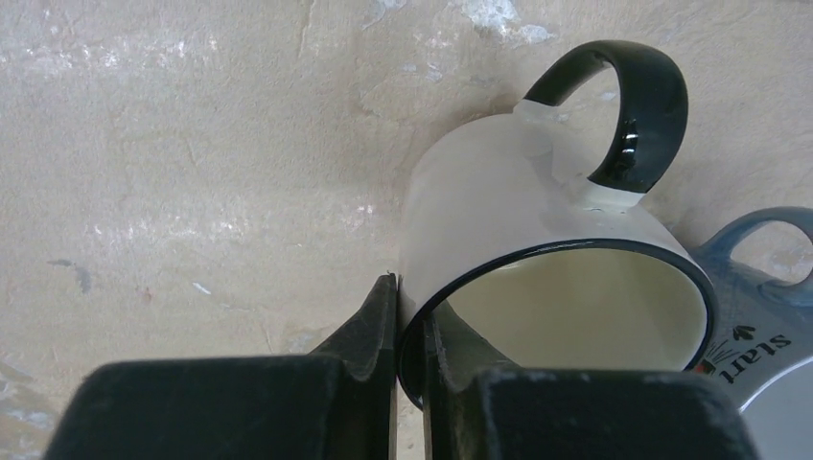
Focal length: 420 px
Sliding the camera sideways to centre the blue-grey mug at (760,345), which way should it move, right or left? Right.
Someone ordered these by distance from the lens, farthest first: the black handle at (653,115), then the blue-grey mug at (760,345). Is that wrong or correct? Wrong.
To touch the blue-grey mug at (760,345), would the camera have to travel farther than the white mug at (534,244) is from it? Yes.
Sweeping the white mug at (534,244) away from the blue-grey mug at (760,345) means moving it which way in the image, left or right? Left.
